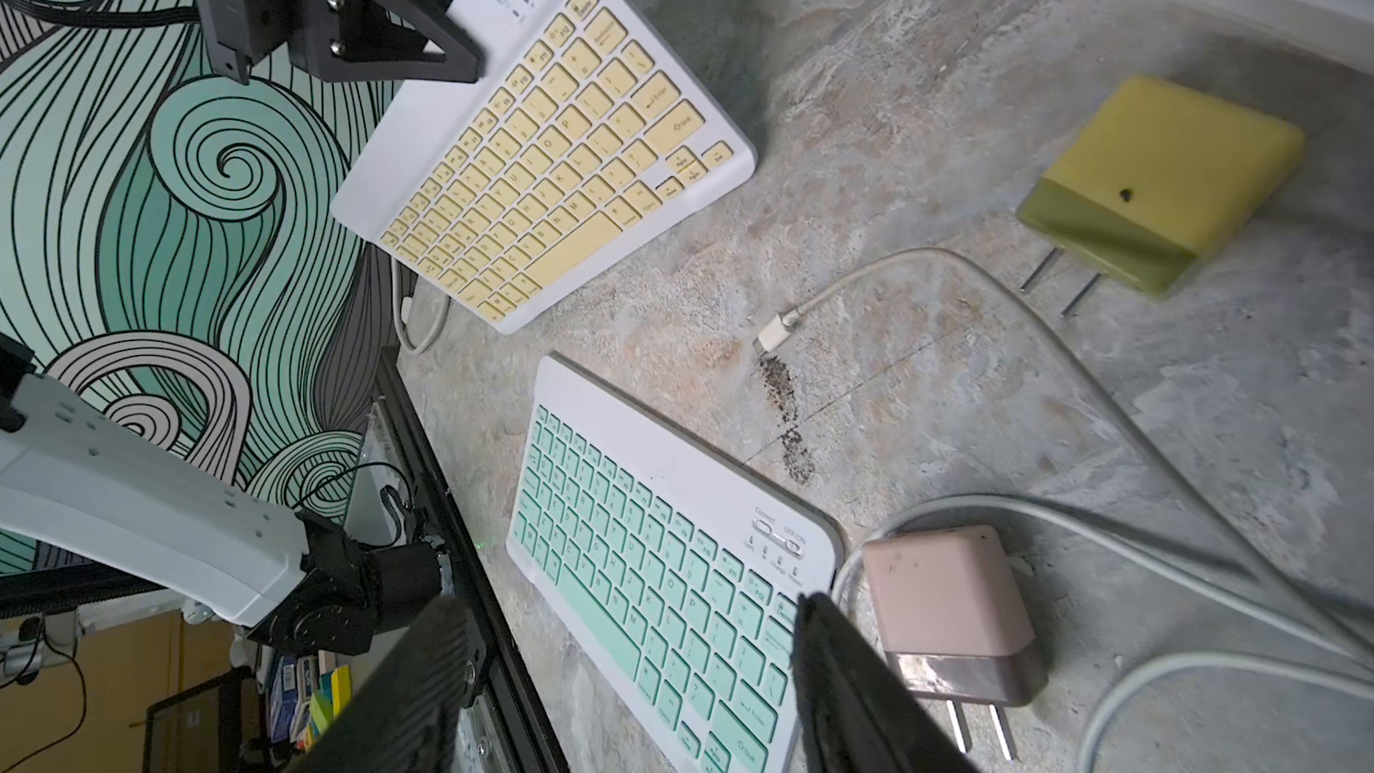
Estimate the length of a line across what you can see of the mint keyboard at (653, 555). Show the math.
True size ~ 23.3 cm
Opposite edges: (539, 405), (791, 737)
Apparent size = sqrt((791 - 539)**2 + (737 - 405)**2) = 417 px
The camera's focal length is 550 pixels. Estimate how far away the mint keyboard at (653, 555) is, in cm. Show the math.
Depth = focal length * true size / apparent size = 550 * 23.3 / 417 = 30.7 cm
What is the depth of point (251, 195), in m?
0.575
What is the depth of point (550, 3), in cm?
23.7
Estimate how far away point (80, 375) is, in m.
0.565
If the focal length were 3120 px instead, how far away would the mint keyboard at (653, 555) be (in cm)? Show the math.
Depth = focal length * true size / apparent size = 3120 * 23.3 / 417 = 174.3 cm
